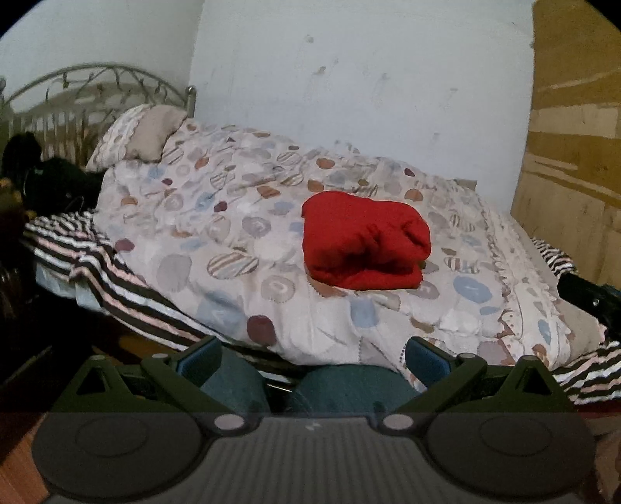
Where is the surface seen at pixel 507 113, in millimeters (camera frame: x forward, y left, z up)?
(1315, -1225, 985)

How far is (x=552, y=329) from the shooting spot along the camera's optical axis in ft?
1.031

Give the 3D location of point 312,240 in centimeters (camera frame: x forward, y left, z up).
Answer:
(39.2, 0.3, 3.9)

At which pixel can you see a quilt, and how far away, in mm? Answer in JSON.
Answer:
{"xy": [233, 247], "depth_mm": 488}

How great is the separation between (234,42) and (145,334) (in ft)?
6.670

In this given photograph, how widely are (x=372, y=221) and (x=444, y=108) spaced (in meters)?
1.557

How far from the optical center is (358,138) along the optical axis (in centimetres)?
164.2

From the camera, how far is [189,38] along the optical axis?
4.669 ft

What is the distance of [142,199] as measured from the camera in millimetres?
688

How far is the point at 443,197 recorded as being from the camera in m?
0.852

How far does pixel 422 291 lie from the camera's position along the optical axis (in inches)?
16.38

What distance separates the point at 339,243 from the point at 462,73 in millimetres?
1737

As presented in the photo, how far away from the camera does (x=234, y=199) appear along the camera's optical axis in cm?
66.5

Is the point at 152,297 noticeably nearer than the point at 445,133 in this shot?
Yes

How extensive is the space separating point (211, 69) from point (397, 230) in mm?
2006

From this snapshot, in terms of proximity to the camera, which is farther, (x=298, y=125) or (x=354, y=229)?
(x=298, y=125)

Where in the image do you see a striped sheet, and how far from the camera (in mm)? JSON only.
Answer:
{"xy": [100, 271], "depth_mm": 429}

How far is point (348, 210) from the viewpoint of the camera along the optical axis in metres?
0.431

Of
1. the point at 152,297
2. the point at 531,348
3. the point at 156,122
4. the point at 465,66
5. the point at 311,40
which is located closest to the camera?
the point at 531,348

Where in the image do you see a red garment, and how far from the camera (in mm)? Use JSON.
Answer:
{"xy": [364, 240], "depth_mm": 373}
